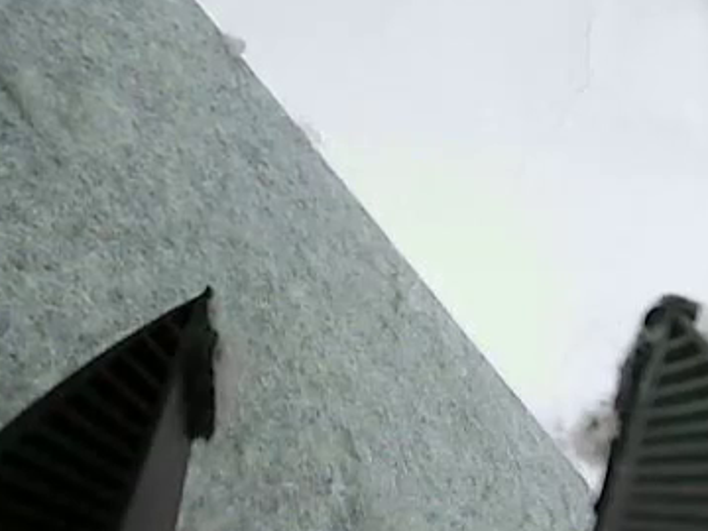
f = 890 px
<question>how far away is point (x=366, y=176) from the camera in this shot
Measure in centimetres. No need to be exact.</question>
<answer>Approximately 48 centimetres.</answer>
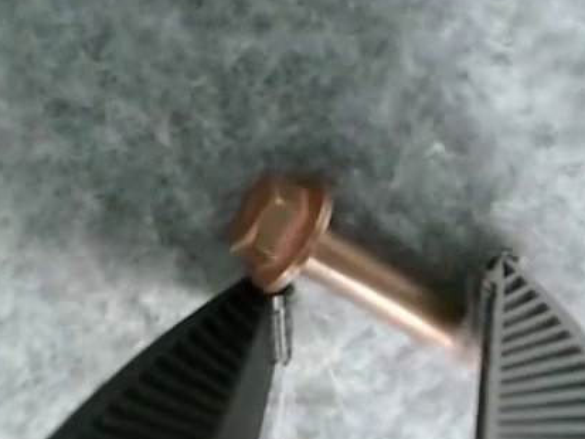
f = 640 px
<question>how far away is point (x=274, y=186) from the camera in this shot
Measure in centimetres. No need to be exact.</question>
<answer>Approximately 11 centimetres.</answer>
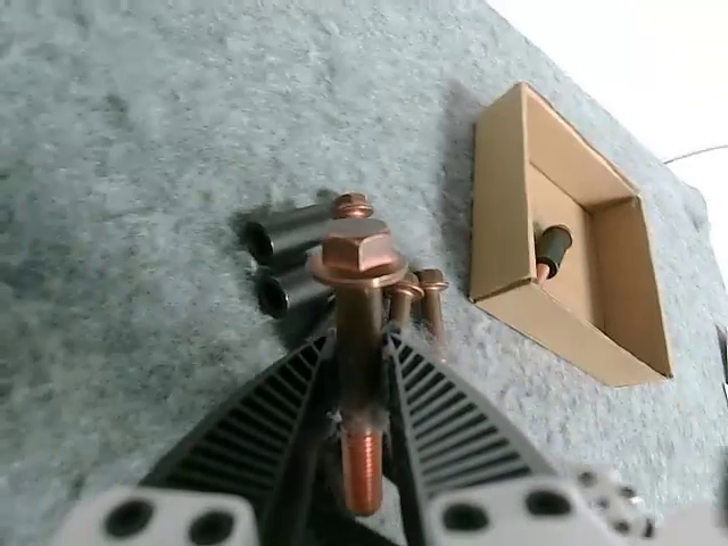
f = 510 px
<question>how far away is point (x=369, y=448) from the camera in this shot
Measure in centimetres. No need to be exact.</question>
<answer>Approximately 12 centimetres.</answer>
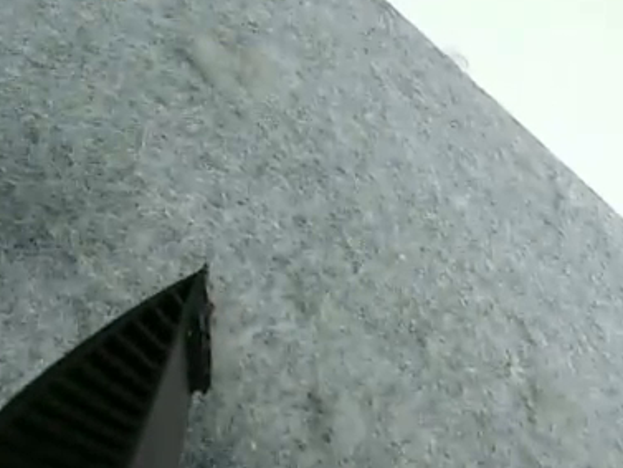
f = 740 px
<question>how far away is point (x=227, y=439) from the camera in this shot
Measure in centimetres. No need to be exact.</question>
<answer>Approximately 22 centimetres.</answer>
